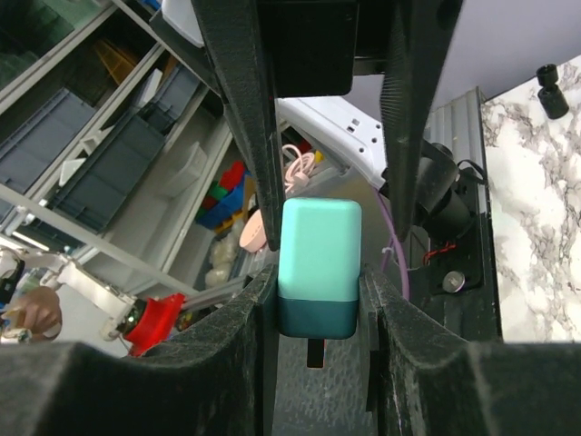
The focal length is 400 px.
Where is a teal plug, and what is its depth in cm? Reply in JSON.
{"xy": [320, 254], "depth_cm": 12.4}
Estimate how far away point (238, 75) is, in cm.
12.6
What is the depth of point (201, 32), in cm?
12.3
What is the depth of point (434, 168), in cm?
44.7
